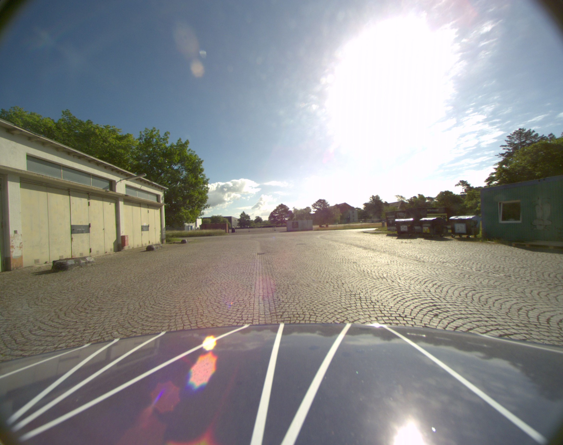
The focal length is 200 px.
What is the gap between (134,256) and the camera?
11834 millimetres

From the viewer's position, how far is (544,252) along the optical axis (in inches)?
303

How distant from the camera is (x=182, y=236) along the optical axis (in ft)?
133

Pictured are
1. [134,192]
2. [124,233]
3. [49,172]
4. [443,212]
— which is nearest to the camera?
[49,172]

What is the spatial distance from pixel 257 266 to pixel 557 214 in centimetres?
1339

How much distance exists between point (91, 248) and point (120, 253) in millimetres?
1945

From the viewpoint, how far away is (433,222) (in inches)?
552

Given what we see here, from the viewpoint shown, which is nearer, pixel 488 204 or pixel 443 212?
pixel 488 204

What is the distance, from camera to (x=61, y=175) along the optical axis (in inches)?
390

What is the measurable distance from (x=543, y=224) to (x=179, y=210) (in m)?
28.0

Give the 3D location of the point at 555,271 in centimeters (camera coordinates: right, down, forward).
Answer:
(754, 128, 545)

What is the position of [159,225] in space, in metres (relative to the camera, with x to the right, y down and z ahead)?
(-12.05, 0.10, 19.42)

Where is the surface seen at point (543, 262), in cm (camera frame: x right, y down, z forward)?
(843, 120, 638)

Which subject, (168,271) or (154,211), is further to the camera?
(154,211)

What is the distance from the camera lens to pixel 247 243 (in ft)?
61.6

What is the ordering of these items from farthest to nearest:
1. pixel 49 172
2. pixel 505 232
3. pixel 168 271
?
pixel 505 232, pixel 49 172, pixel 168 271

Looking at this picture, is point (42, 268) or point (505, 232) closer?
point (42, 268)

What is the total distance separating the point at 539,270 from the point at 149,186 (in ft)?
74.8

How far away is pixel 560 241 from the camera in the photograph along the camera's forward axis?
340 inches

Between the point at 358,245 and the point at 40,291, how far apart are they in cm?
1418

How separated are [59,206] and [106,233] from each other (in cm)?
319

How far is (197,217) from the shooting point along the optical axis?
24.9 meters

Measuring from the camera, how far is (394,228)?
19954 millimetres
